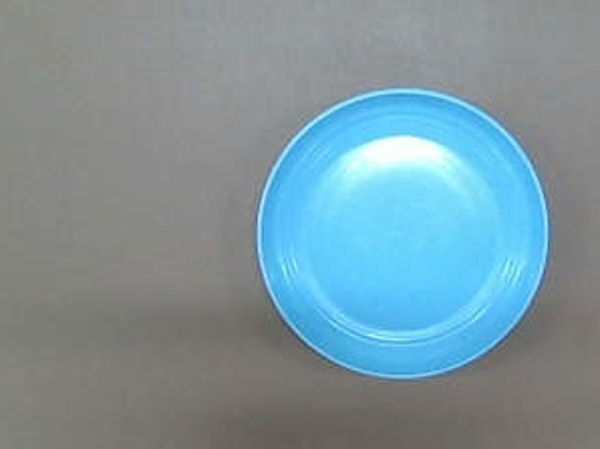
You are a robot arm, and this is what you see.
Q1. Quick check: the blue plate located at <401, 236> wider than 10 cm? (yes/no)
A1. yes

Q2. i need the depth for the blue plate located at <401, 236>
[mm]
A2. 549 mm

